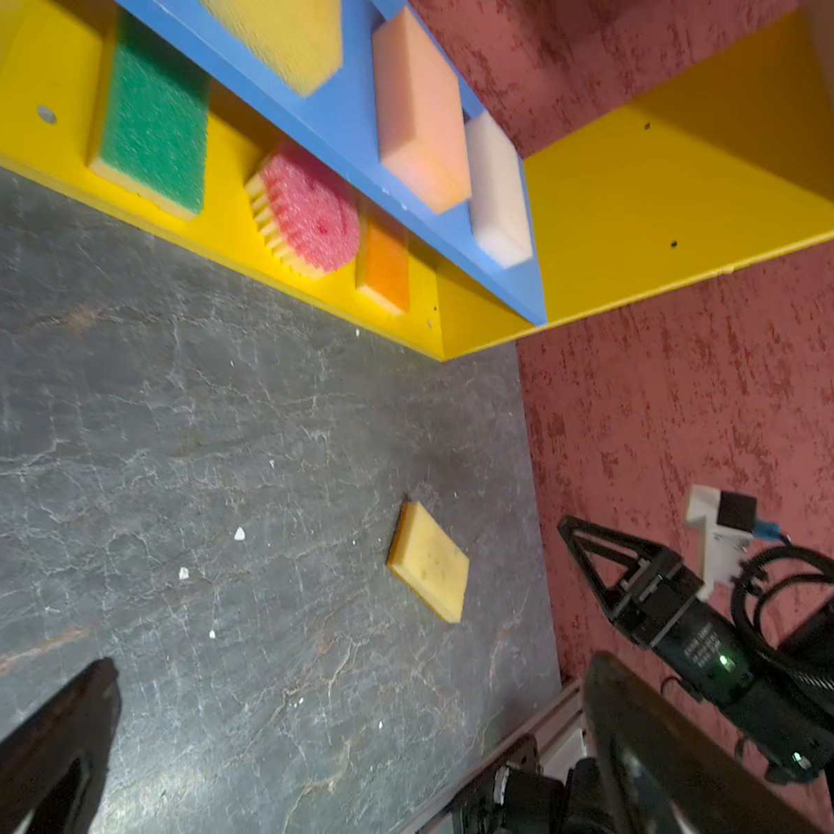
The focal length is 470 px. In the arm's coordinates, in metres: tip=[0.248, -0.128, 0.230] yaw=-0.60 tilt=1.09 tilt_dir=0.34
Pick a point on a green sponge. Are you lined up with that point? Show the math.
Green sponge: at (151, 114)
Spot straight below the gripper: (9, 629)
Gap right in the picture: about 0.012 m
Gap up in the picture: about 0.296 m
Picture right, in the arm's axes = (cos(yaw), sin(yaw)) = (cos(-0.60), sin(-0.60)) = (0.825, -0.565)
Picture up, in the arm's axes = (-sin(yaw), cos(yaw)) = (0.565, 0.825)
Move = gap right * picture right + gap up * picture up = 0.012 * (0.825, -0.565) + 0.296 * (0.565, 0.825) = (0.177, 0.237) m
New position = tip + move = (0.248, -0.128) + (0.177, 0.237) = (0.425, 0.109) m
Length of the move = sqrt(0.177^2 + 0.237^2) = 0.296 m
Lined up (within 0.02 m)? 0.296 >= 0.02, so no
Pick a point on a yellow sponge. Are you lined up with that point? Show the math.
Yellow sponge: at (429, 560)
Spot straight below the gripper: (9, 629)
Gap right in the picture: about 0.350 m
Gap up in the picture: about 0.041 m
Picture right, in the arm's axes = (cos(yaw), sin(yaw)) = (cos(-0.60), sin(-0.60)) = (0.825, -0.565)
Picture up, in the arm's axes = (-sin(yaw), cos(yaw)) = (0.565, 0.825)
Move = gap right * picture right + gap up * picture up = 0.350 * (0.825, -0.565) + 0.041 * (0.565, 0.825) = (0.312, -0.164) m
New position = tip + move = (0.248, -0.128) + (0.312, -0.164) = (0.560, -0.292) m
Length of the move = sqrt(0.312^2 + (-0.164)^2) = 0.352 m
Lined up (within 0.02 m)? 0.352 >= 0.02, so no
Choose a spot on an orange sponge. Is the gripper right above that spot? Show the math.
Orange sponge: at (420, 114)
Spot straight below the gripper: (9, 629)
Gap right in the picture: about 0.121 m
Gap up in the picture: about 0.284 m
Picture right, in the arm's axes = (cos(yaw), sin(yaw)) = (cos(-0.60), sin(-0.60)) = (0.825, -0.565)
Picture up, in the arm's axes = (-sin(yaw), cos(yaw)) = (0.565, 0.825)
Move = gap right * picture right + gap up * picture up = 0.121 * (0.825, -0.565) + 0.284 * (0.565, 0.825) = (0.260, 0.166) m
New position = tip + move = (0.248, -0.128) + (0.260, 0.166) = (0.508, 0.038) m
Length of the move = sqrt(0.260^2 + 0.166^2) = 0.308 m
Lined up (within 0.02 m)? 0.308 >= 0.02, so no
